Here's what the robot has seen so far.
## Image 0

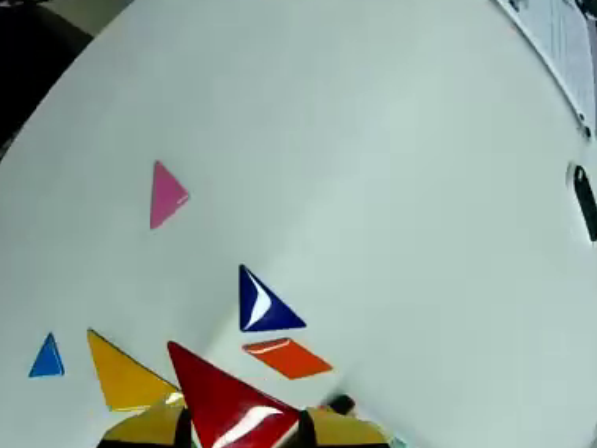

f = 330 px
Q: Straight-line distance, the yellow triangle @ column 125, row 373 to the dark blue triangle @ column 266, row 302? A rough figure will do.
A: As the crow flies, the yellow triangle @ column 125, row 373 to the dark blue triangle @ column 266, row 302 is 4 inches.
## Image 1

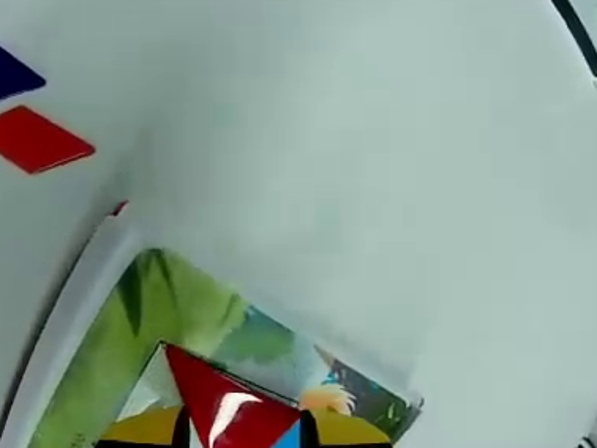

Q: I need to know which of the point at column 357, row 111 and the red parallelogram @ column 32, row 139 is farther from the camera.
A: Between the point at column 357, row 111 and the red parallelogram @ column 32, row 139, the greater distance from the camera belongs to the point at column 357, row 111.
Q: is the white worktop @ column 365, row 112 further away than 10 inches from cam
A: nope
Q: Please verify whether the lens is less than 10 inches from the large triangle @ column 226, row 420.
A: yep
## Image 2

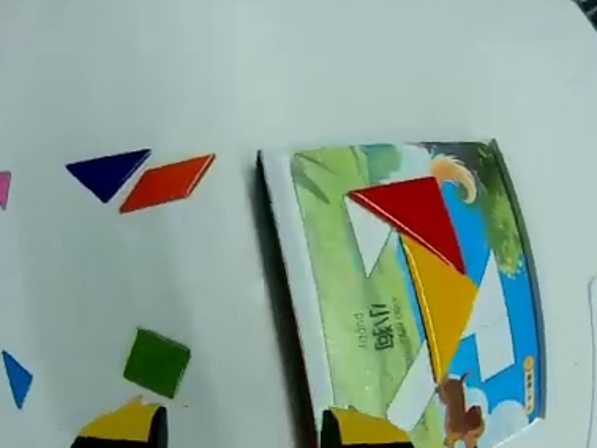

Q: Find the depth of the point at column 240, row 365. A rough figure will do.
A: The distance between the lens and the point at column 240, row 365 is 7 inches.
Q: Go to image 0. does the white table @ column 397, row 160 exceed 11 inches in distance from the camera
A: nope
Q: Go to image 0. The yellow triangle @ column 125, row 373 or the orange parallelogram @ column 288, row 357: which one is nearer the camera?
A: Between the orange parallelogram @ column 288, row 357 and the yellow triangle @ column 125, row 373, the nearer to the camera turns out to be the yellow triangle.
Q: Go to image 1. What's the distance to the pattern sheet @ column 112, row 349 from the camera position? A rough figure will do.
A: The distance from the camera to the pattern sheet @ column 112, row 349 is 4 inches.
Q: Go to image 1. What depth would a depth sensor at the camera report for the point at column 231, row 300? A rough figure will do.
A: The camera's distance to the point at column 231, row 300 comes out to 4 inches.
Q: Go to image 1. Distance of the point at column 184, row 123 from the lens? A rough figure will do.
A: The camera's distance to the point at column 184, row 123 comes out to 5 inches.
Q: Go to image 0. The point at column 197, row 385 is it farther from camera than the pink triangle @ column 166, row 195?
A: nope
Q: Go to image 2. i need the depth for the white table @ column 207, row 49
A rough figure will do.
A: The white table @ column 207, row 49 appears at a camera distance of 8 inches.
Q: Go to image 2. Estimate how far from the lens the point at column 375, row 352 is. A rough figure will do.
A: Measured from the camera, the point at column 375, row 352 is 6 inches away.
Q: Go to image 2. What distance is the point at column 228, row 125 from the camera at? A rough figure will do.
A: The distance from the camera to the point at column 228, row 125 is 8 inches.
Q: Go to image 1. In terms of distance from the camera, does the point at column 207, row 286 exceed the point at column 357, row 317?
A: nope
